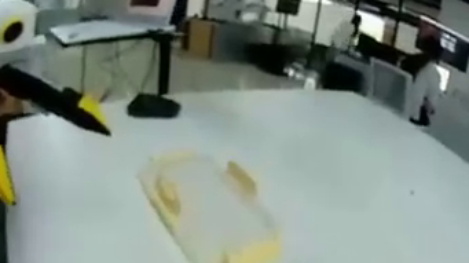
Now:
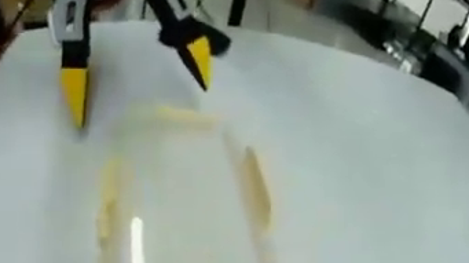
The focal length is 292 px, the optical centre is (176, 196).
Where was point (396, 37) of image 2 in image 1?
[295, 59]
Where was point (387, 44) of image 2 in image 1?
[287, 69]
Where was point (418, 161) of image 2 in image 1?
[334, 146]
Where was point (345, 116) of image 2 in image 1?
[274, 134]
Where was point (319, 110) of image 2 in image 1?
[256, 136]
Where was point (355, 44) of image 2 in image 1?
[261, 79]
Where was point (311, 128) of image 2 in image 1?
[255, 147]
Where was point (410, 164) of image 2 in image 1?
[328, 149]
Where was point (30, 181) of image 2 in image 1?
[100, 213]
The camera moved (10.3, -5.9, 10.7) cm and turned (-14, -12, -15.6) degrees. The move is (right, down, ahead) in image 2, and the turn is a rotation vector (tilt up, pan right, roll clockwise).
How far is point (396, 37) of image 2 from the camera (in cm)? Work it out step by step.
Match in image 1: (295, 59)
Lens distortion: too large to triangulate
Depth ≈ 312.0 cm
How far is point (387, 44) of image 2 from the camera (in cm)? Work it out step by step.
Match in image 1: (287, 69)
Lens distortion: too large to triangulate
Depth ≈ 311.4 cm
